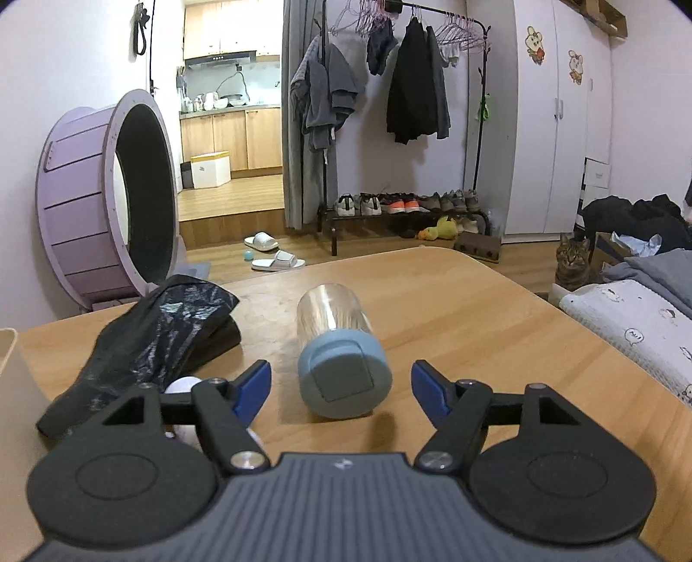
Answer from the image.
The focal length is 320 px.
Input: If I drew a straight line from the pale blue screw lid at (340, 350) to the crumpled black plastic bag at (160, 333), how long would it be? I need it in cm.
Output: approximately 10.7 cm
Input: Need depth of the pale blue screw lid at (340, 350) from the camera. I need it in cm.
Output: approximately 15.6 cm
Input: Which is nearer in depth, the light wooden tabletop at (498, 311) or the crumpled black plastic bag at (160, 333)?
Output: the crumpled black plastic bag
Input: What's the z-distance of point (140, 279) from the camera? I need it in cm.
Output: approximately 86.7 cm
Input: Distance between point (326, 120) and point (422, 181) please
I need it in cm.
Output: approximately 82.1 cm
Input: What's the camera's distance to point (422, 181)? I need it in cm.
Output: approximately 193.8 cm
Input: Which is closer to the camera if you compare point (241, 320) and point (372, 221)?
Output: point (241, 320)
Input: What depth would a depth sensor at the camera report for point (326, 120)? I need it in cm.
Output: approximately 137.6 cm
